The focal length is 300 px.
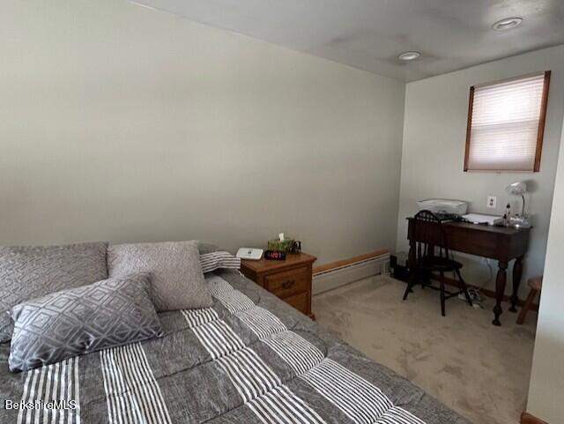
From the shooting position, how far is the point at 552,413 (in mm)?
1422

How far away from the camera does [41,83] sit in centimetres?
168

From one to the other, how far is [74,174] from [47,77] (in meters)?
0.56

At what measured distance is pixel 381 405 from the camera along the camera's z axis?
0.84m

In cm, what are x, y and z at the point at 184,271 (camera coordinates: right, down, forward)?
(-49, 30, 150)

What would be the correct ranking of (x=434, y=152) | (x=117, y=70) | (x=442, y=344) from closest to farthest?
(x=117, y=70) → (x=442, y=344) → (x=434, y=152)

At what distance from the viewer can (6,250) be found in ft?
4.27

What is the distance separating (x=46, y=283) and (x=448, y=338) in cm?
259

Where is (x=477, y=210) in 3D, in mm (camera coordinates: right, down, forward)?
(2016, -18, 3094)

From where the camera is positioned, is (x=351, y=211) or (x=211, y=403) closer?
(x=211, y=403)

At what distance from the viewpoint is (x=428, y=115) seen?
11.2 feet

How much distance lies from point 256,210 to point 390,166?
190 centimetres

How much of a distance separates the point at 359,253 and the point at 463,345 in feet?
4.70

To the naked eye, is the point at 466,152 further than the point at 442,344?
Yes

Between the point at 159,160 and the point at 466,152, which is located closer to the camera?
the point at 159,160

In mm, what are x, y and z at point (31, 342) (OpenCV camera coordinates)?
(-830, 432, 991)

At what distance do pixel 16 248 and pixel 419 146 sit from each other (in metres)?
3.68

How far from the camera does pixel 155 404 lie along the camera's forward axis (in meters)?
0.83

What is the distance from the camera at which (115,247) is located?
1549 millimetres

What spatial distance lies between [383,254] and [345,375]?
116 inches

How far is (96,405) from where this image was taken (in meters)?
0.83

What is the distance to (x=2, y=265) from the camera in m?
1.23

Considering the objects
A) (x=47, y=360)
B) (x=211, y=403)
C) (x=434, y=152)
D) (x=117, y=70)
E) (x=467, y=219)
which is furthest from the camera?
(x=434, y=152)
